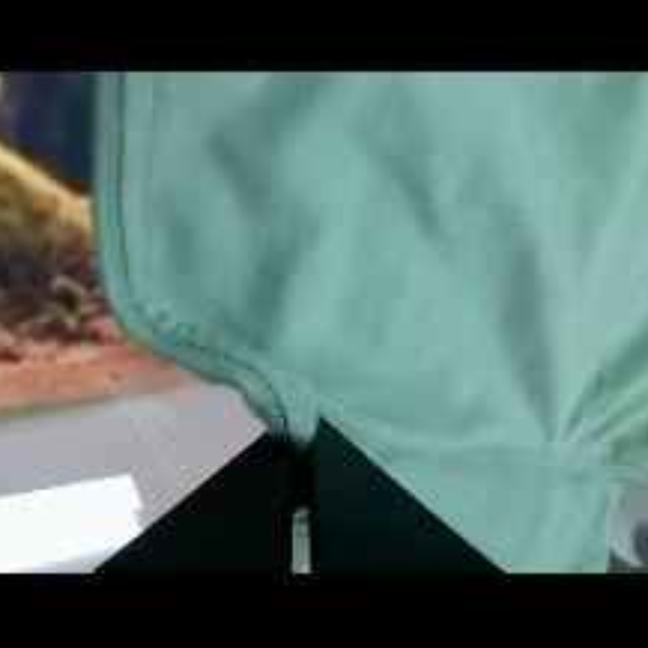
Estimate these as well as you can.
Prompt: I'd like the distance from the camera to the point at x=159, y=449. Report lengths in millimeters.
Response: 171 millimeters.

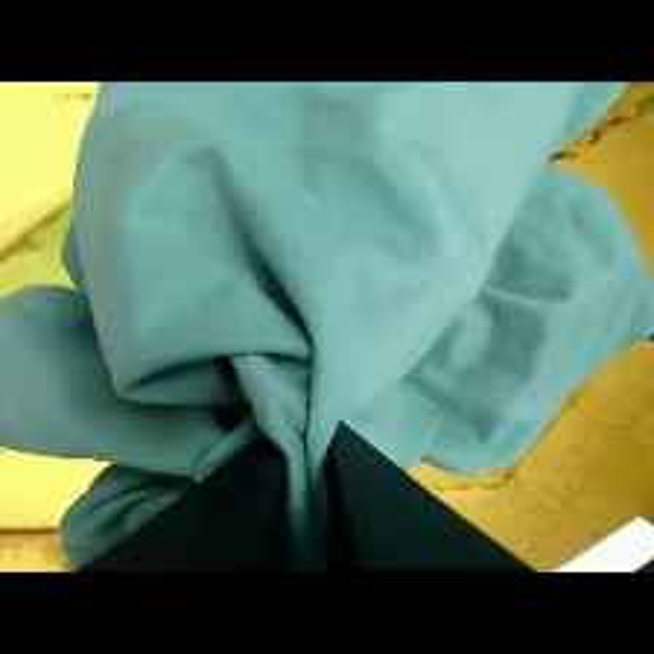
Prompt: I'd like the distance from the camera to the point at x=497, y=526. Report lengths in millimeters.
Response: 364 millimeters.

